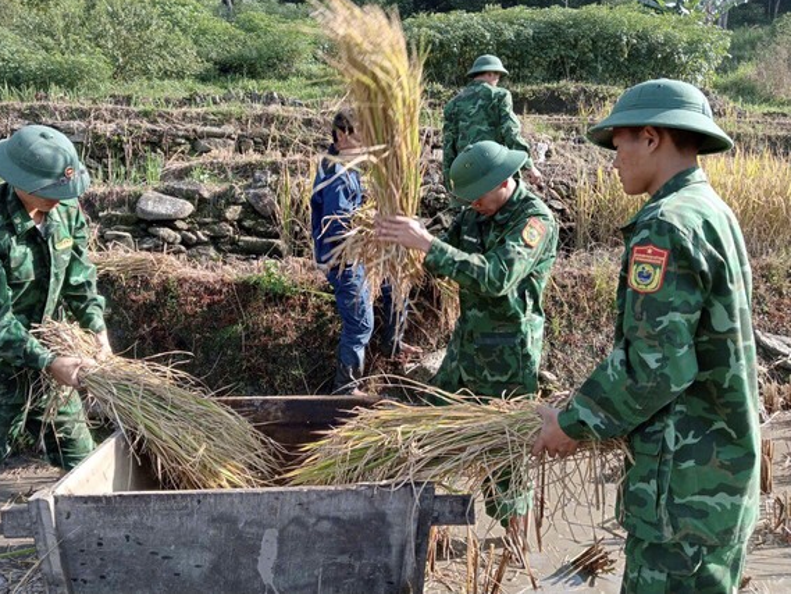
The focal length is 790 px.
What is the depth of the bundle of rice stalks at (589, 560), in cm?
320.2
